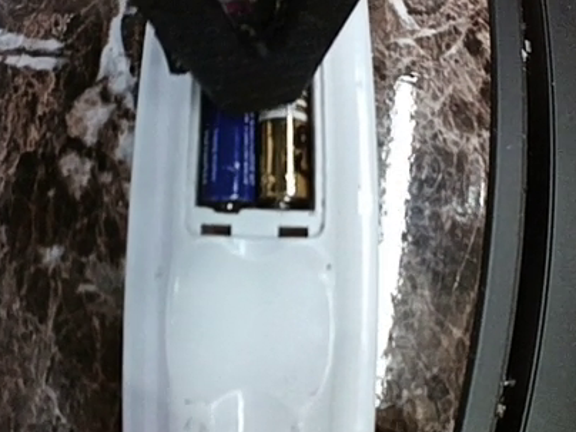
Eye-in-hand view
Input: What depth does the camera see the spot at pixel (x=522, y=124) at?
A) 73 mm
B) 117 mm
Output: B
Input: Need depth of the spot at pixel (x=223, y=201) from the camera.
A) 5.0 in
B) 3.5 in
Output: B
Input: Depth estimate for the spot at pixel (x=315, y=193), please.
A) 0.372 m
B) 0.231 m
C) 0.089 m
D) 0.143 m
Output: C
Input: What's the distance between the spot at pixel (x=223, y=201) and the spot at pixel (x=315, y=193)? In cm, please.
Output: 1.7 cm
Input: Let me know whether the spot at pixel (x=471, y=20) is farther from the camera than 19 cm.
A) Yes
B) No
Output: B
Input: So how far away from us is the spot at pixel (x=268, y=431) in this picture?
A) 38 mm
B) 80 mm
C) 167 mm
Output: B
